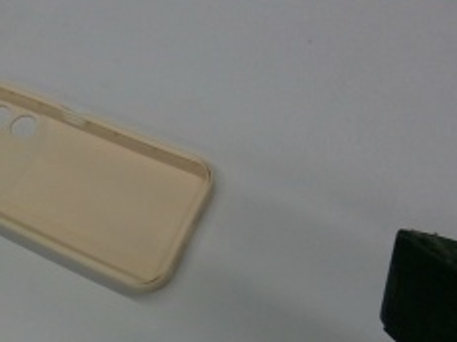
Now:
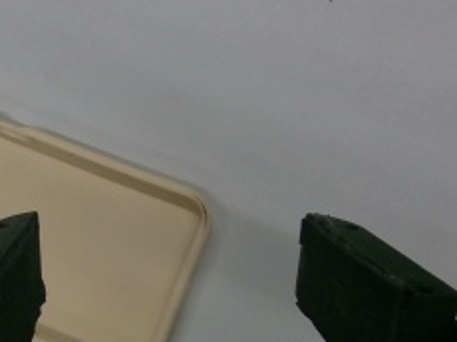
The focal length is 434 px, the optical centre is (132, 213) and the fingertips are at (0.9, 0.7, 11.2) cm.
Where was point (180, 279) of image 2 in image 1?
[184, 224]
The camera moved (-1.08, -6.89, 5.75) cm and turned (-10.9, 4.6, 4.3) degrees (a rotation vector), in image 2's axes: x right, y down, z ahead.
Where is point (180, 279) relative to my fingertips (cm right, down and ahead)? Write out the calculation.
In image 1: (184, 224)
Lens distortion: small
With the camera's turn undone = (184, 224) rotated by (10.9, -4.6, -4.3) degrees = (147, 138)
Disparity in y = 138 - 279 = -141 px
Pixels from centre = 138 - 213 = -75 px
Depth = (focal length · move down - pixels from centre · move ahead) / disparity = (434 · (-6.89) - (-75) · 5.75) / (-141) = (-2990.26 - (-431.25)) / (-141) = -2559.01 / (-141) = 18.1 cm
Right of the camera = (x - centre x) · depth / focal length = (180 - 132) · 18.1 / 434 = 2.0 cm
Down from the camera = (y - centre y) · depth / focal length = (279 - 213) · 18.1 / 434 = 2.8 cm
Offset = (right, down, depth) - fingertips = (2.0, 2.8, 18.1) - (0.9, 0.7, 11.2) = (1.1, 2.1, 6.9) cm
Between the fingers? no
